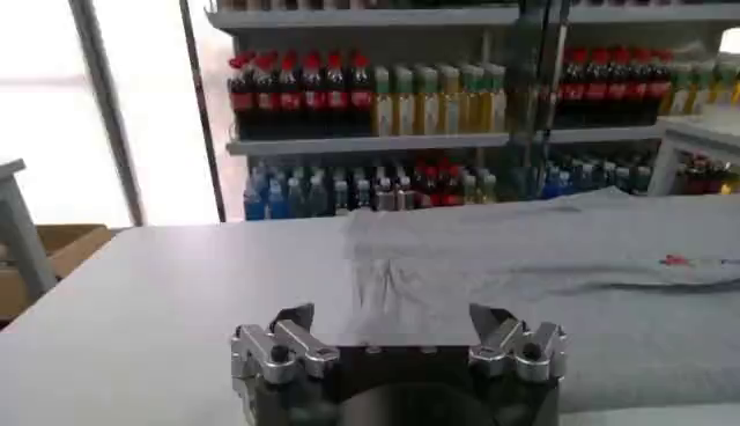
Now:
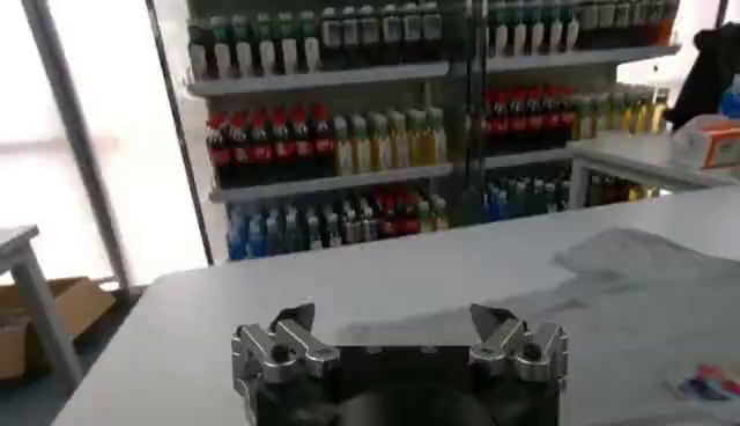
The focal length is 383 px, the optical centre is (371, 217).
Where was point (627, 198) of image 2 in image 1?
[718, 191]
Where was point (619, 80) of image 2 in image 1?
[723, 49]
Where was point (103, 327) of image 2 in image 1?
hidden
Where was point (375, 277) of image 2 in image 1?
[420, 265]
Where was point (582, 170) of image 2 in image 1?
[673, 153]
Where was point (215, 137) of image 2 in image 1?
[237, 78]
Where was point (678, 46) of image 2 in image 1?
out of view
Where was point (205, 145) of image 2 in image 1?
[225, 88]
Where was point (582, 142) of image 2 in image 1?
[681, 118]
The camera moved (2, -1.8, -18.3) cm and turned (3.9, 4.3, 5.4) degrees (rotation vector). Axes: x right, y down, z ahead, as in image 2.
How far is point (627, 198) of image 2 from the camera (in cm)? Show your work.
Match in image 1: (718, 191)
Lens distortion: small
With the camera's turn undone = (718, 191) rotated by (-3.9, -4.3, -5.4) degrees = (665, 189)
Shift in x = 665 - 627 = 38 px
Pixels from centre = 665 - 371 = 294 px
Depth = (focal length * move right - pixels from centre * move ahead) / shift = (383 * 2 - 294 * (-18.3)) / 38 = (766 - (-5380.2)) / 38 = 6146.2 / 38 = 161.7 cm
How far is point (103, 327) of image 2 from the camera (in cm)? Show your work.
Match in image 1: hidden, so can't triangulate
Depth by eye ~ 182.8 cm
